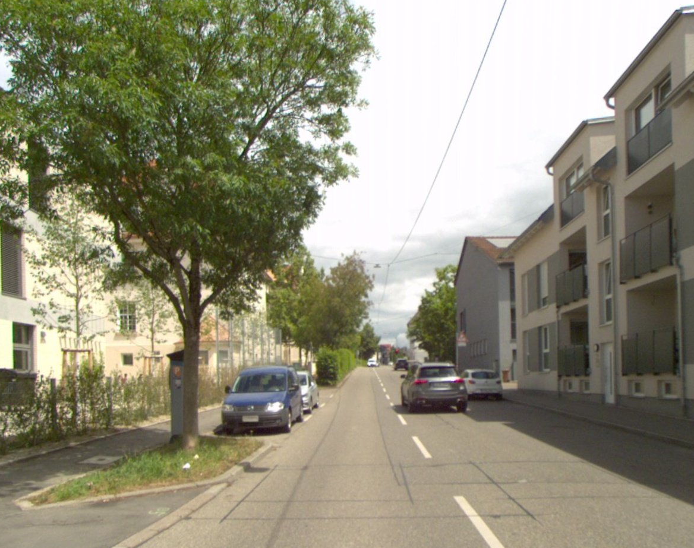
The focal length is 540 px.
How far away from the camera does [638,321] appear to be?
54.0ft

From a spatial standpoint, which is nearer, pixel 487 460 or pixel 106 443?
pixel 487 460

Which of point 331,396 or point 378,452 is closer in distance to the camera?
point 378,452

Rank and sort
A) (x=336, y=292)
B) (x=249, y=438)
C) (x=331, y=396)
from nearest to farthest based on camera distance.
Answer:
(x=249, y=438) < (x=331, y=396) < (x=336, y=292)

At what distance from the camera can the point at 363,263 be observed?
3952 cm

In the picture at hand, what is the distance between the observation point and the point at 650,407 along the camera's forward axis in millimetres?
14842

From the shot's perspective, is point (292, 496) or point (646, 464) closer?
point (292, 496)

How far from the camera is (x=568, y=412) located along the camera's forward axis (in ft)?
55.4

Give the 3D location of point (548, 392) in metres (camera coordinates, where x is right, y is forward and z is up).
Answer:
(9.12, 23.66, -5.35)

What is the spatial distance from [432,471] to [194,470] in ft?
12.5

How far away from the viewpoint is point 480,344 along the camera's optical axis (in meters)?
48.5

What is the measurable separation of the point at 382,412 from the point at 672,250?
10802mm

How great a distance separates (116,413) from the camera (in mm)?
13594

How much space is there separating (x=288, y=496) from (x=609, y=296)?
50.2 feet

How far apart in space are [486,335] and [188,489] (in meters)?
40.5

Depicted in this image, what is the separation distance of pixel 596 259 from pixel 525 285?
8981 mm

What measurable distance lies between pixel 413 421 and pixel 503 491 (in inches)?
368

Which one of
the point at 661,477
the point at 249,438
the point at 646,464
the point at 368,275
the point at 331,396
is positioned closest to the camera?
the point at 661,477

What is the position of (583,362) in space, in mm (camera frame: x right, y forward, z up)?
(8638, 19271, -3219)

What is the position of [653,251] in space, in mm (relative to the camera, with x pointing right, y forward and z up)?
(8372, 14981, 554)

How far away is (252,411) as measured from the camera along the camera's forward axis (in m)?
13.0

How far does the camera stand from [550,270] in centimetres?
2390

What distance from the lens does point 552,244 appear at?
78.1 ft
